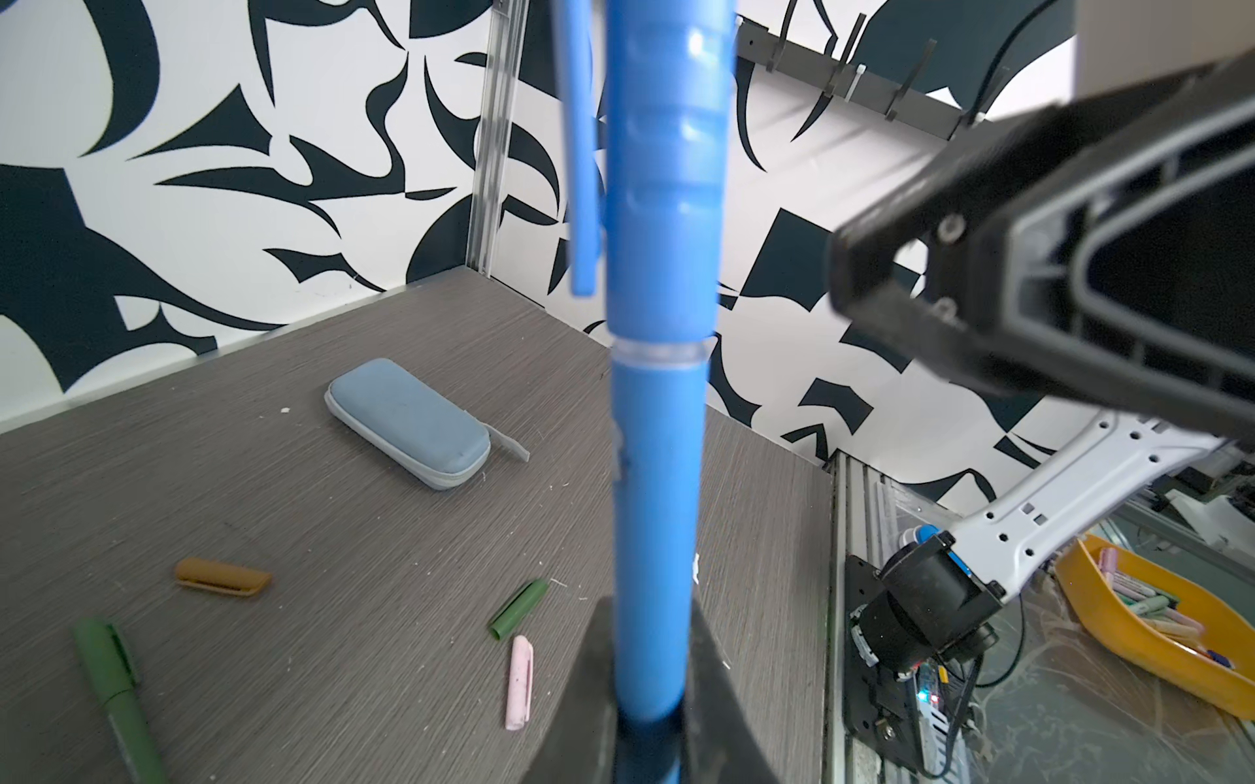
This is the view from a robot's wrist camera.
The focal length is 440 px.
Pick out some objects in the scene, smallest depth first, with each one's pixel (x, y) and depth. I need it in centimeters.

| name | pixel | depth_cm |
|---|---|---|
| brown pen cap | [194, 572] | 31.6 |
| pink pen cap | [519, 690] | 32.8 |
| green pen cap | [529, 596] | 38.3 |

